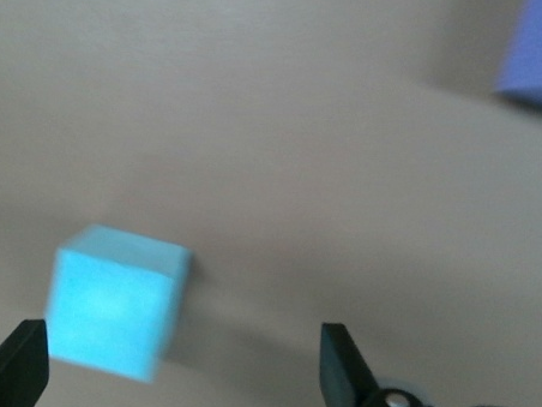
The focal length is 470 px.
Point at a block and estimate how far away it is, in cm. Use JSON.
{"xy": [118, 281], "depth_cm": 24.3}
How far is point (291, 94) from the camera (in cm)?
28.2
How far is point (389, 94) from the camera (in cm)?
27.6
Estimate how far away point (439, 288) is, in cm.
28.2
